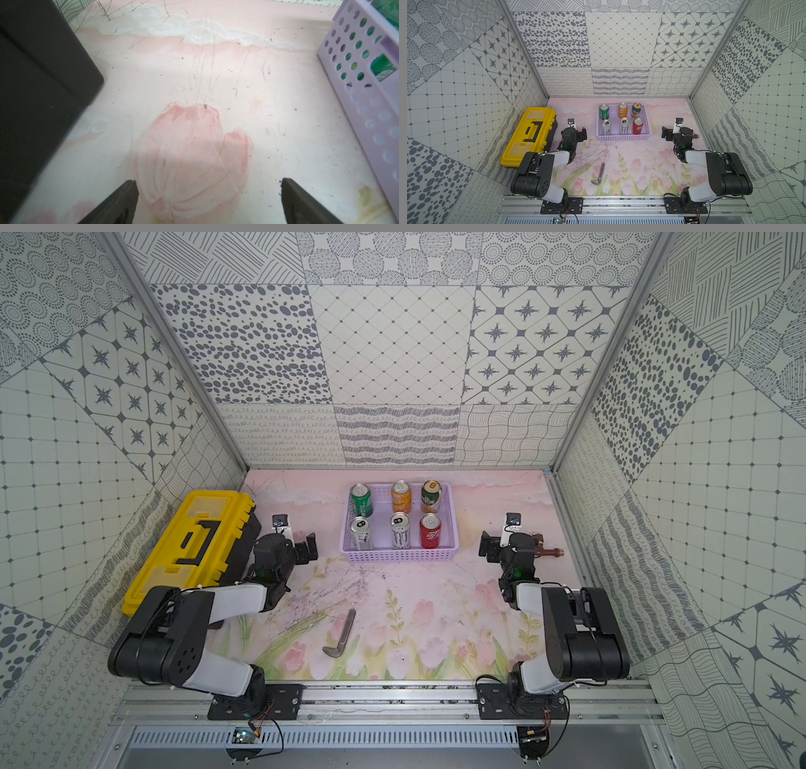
the basket at (379, 116) L/R - right
the basket at (379, 116) up/down offset (gripper frame) - up 0.6 in
